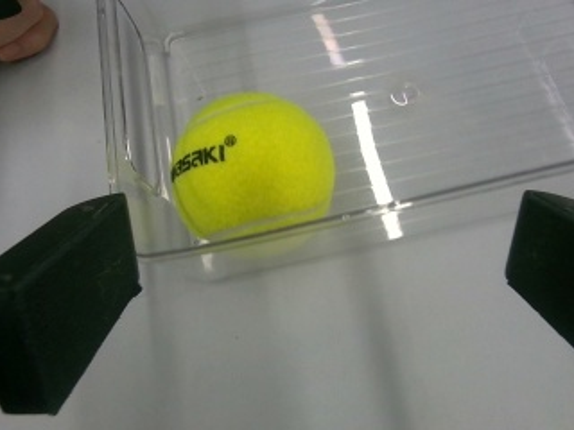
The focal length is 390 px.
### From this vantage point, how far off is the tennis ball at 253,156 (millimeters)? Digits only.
131

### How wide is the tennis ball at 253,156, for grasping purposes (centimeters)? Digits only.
5.9

